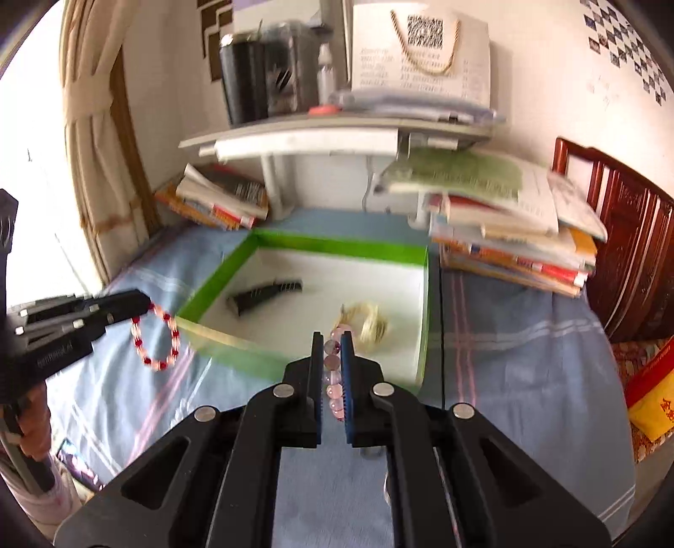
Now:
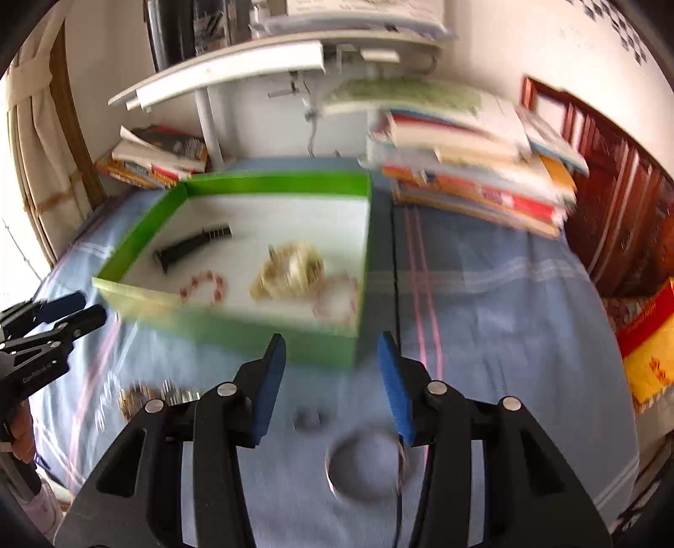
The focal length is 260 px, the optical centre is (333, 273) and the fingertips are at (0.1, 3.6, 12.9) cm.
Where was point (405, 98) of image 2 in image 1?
[460, 182]
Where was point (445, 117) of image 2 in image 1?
[493, 202]
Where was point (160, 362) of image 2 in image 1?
[238, 396]
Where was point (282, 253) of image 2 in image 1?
[352, 312]
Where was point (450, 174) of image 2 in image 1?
[492, 247]
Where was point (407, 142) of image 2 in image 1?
[459, 221]
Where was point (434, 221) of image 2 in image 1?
[476, 288]
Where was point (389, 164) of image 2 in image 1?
[441, 236]
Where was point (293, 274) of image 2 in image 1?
[364, 333]
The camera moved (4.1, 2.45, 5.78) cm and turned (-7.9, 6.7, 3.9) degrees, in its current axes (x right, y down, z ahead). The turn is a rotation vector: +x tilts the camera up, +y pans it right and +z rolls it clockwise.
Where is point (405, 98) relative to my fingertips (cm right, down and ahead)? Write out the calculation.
Same point in image 1: (460, 182)
Lens distortion: too large to triangulate
Depth ~ 23.4 cm
Right of the camera ~ 8.0 cm
Down from the camera ~ -19.7 cm
Offset = (right, down, depth) - fingertips = (8.0, -19.7, 23.4) - (0.1, 3.6, 12.9) = (7.9, -23.3, 10.5) cm
Between the fingers? no
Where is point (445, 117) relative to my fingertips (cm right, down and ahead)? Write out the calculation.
Same point in image 1: (493, 202)
Lens distortion: too large to triangulate
Depth ~ 20.6 cm
Right of the camera ~ 11.2 cm
Down from the camera ~ -15.5 cm
Offset = (right, down, depth) - fingertips = (11.2, -15.5, 20.6) - (0.1, 3.6, 12.9) = (11.1, -19.1, 7.7) cm
Between the fingers? no
